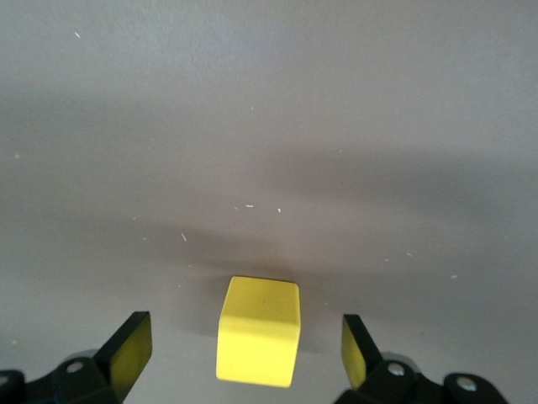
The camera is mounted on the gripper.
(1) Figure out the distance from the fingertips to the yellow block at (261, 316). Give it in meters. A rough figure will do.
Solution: 0.03
